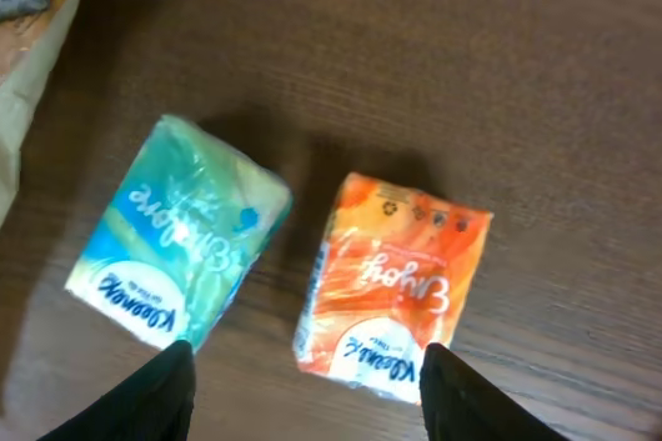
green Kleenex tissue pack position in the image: (179,259)
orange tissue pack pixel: (391,285)
